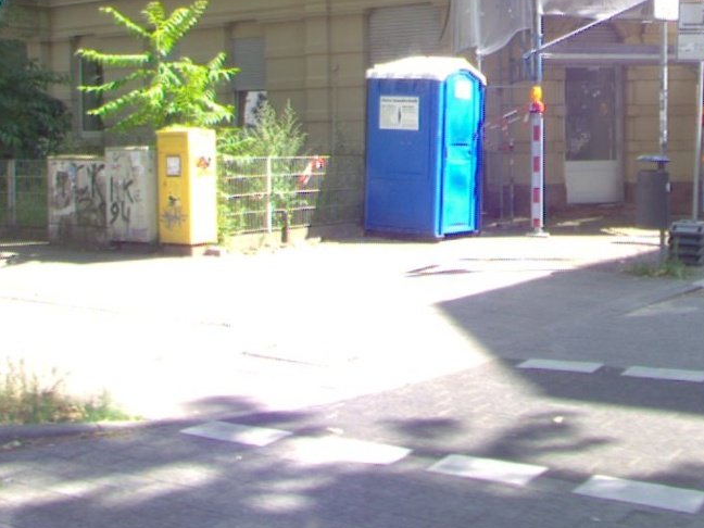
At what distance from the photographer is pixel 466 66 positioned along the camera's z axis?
44.4 ft

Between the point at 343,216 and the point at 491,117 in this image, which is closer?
the point at 343,216

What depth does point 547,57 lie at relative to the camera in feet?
46.0

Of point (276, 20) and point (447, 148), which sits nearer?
point (447, 148)

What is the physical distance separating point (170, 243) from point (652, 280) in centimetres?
536

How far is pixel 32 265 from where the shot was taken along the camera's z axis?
1187cm

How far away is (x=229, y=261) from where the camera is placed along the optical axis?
1153 cm

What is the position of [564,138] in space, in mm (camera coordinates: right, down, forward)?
(3479, -1942, 17034)

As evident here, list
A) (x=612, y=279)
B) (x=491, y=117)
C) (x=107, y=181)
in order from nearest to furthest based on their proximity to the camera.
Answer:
(x=612, y=279) < (x=107, y=181) < (x=491, y=117)

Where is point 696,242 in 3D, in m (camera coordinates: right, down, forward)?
(3.83, -0.20, 11.53)

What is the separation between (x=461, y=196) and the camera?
1384cm

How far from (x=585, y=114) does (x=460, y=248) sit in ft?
17.6

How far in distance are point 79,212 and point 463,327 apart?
21.1ft

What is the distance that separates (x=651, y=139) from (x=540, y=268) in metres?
6.93

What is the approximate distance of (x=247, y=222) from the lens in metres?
12.9

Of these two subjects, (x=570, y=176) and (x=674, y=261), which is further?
(x=570, y=176)

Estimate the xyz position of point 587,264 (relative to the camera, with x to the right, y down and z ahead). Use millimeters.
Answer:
(2565, 12, 11429)

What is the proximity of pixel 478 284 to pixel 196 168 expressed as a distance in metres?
3.49

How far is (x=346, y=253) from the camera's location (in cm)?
1223

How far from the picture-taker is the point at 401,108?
1350cm

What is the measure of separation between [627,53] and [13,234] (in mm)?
8461

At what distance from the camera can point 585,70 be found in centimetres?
1706

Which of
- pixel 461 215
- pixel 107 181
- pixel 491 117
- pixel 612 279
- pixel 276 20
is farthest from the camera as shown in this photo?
pixel 276 20
